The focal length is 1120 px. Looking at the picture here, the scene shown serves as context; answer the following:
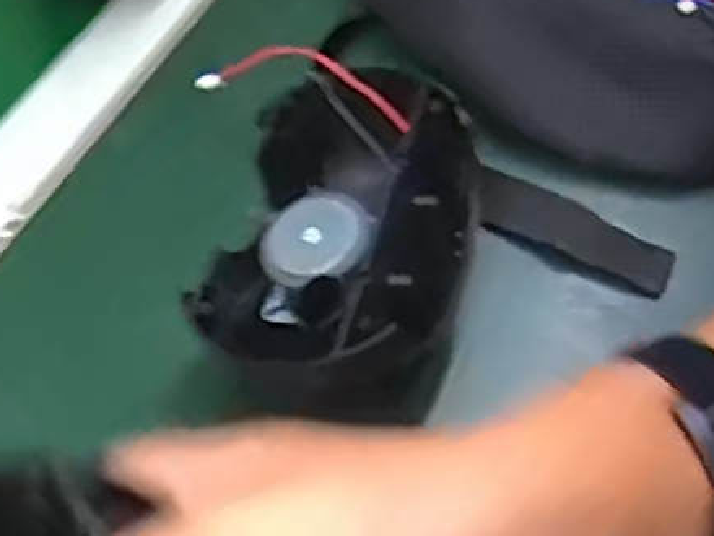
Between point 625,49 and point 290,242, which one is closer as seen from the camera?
point 290,242

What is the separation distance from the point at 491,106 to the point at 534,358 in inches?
5.03

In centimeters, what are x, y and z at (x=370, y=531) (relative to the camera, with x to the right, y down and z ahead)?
(0.4, 6.9, 30.1)

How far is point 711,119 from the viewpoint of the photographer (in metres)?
0.496

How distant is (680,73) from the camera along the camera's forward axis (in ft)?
1.623

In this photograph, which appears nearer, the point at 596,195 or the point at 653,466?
the point at 653,466

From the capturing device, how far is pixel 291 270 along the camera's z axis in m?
0.442

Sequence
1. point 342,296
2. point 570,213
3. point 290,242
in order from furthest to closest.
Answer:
point 570,213 → point 290,242 → point 342,296

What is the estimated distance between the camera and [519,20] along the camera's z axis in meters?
0.511

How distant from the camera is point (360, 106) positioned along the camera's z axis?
0.462m

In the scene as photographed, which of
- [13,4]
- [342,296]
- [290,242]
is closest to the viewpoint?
[342,296]

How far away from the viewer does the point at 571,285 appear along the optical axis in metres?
0.489

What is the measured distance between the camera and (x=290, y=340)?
1.486 feet

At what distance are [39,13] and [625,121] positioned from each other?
339 millimetres

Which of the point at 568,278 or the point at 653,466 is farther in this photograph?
the point at 568,278

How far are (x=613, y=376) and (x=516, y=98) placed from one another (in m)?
0.228

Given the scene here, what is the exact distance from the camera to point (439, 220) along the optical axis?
1.469 feet

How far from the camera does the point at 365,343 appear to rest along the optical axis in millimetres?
394

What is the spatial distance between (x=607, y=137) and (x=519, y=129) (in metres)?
0.042

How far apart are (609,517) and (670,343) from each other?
61 millimetres

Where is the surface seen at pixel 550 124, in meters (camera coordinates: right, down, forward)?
(0.091, -0.067, 0.519)

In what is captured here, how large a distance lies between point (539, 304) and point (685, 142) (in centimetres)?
10.4

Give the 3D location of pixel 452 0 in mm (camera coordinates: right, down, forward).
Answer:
(46, -129, 534)
